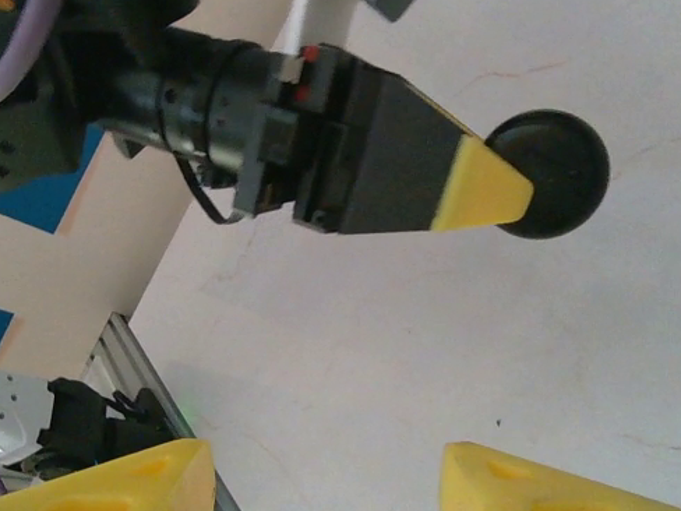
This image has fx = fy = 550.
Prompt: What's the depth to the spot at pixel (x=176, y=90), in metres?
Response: 0.222 metres, roughly.

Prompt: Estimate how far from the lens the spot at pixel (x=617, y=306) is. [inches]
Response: 11.9 inches or so.

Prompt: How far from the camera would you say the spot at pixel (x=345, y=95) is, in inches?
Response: Maybe 7.7 inches.

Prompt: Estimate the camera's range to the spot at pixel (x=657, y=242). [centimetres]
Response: Maybe 30.0 centimetres.

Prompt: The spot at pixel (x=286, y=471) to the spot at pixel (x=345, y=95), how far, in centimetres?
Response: That's roughly 33.1 centimetres.

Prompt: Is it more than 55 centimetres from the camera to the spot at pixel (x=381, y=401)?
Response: nope

